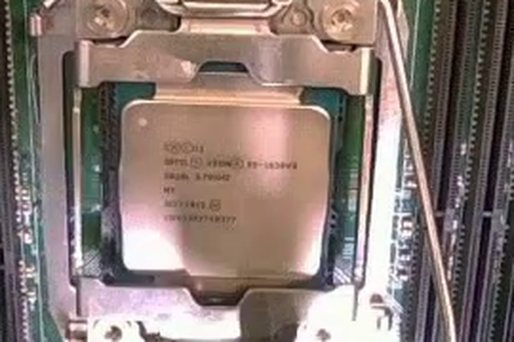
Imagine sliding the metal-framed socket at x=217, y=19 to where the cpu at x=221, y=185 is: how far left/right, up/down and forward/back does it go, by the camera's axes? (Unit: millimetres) 1 mm to the right, 33 mm down and 10 mm forward
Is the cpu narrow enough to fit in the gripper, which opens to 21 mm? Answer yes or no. No
